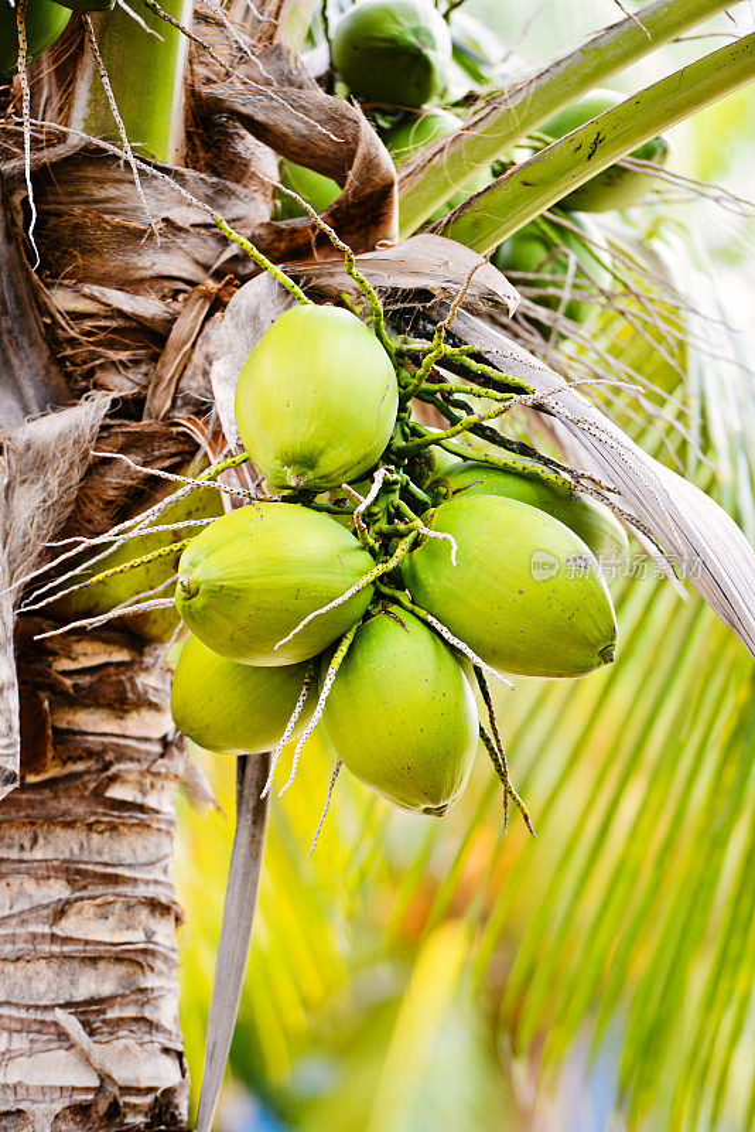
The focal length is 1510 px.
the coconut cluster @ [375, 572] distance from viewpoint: 60 inches
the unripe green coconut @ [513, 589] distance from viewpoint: 61 inches
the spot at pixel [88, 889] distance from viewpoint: 81 inches
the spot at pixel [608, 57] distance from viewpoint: 76 inches
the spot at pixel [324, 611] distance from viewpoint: 59 inches
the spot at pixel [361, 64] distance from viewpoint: 89 inches
